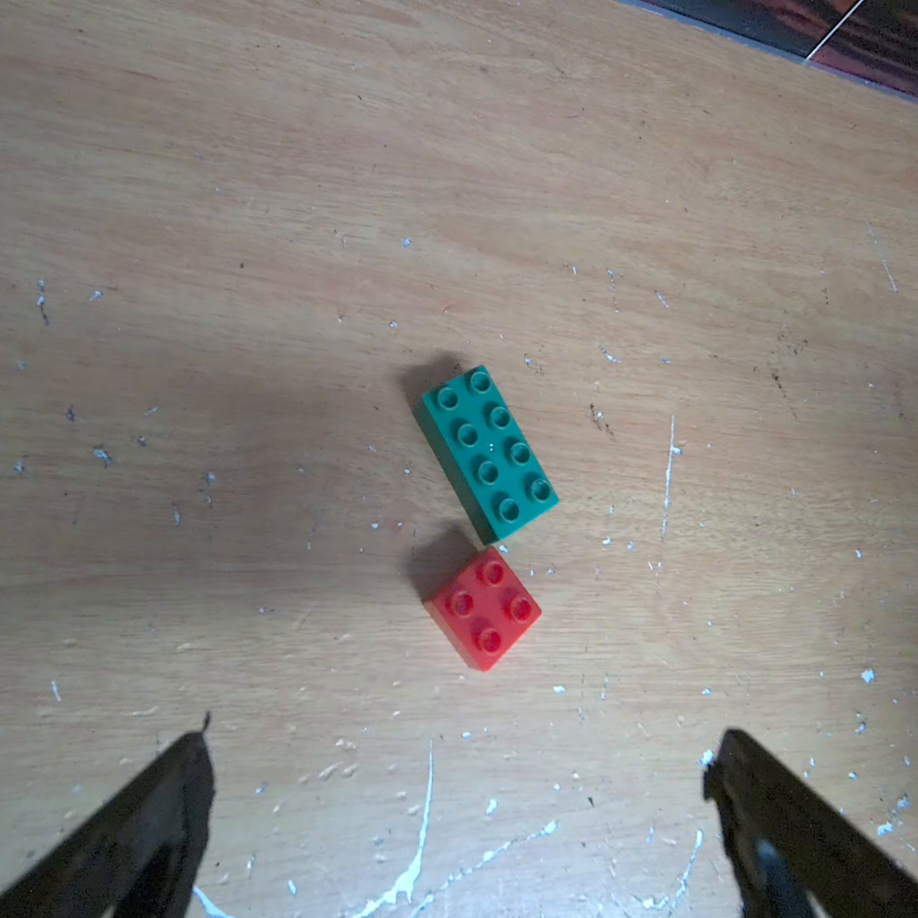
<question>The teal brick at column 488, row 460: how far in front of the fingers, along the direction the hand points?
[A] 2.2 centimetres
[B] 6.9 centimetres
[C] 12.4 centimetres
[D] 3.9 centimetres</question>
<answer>C</answer>
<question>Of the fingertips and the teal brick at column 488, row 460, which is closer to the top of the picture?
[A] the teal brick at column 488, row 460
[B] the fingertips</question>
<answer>A</answer>
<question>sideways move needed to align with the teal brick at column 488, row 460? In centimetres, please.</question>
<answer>Right by 1.7 centimetres</answer>
